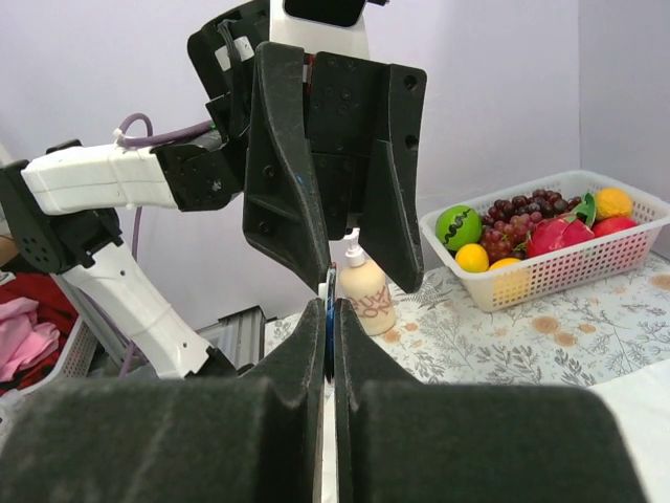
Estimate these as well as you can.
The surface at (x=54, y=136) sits 27.7 inches from the camera.
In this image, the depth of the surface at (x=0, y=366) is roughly 28.9 inches.
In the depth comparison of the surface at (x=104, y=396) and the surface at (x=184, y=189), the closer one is the surface at (x=104, y=396).
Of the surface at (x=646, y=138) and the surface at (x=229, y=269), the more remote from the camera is the surface at (x=229, y=269).
